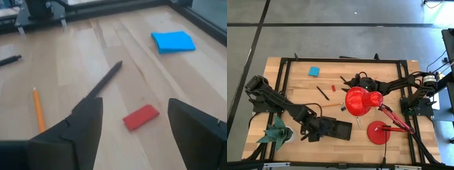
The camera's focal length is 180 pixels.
How far must the fingertips go to be at the black pen at pixel x=103, y=82?
(A) 7.2 inches
(B) 3.9 inches

A

Give me the range from the camera to the pencil at pixel x=38, y=108.
(A) 4.7 inches
(B) 10.1 inches

B

hmm, the pencil at pixel x=38, y=108... left of my hand or right?
(A) right
(B) left

B

